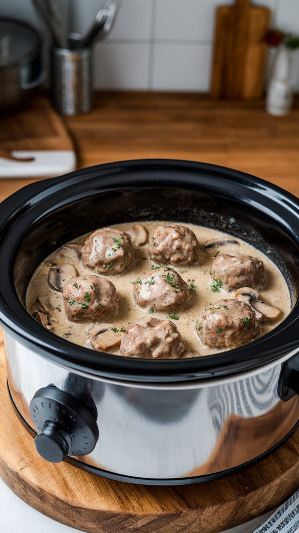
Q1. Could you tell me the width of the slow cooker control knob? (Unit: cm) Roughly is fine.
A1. 6 cm.

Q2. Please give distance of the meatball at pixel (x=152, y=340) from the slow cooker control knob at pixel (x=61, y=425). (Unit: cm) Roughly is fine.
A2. 10 cm.

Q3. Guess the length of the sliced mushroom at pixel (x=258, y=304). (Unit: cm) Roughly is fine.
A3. 4 cm.

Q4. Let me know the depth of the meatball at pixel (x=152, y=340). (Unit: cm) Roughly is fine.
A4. 72 cm.

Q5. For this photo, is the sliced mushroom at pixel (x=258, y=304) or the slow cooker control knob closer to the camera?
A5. The slow cooker control knob.

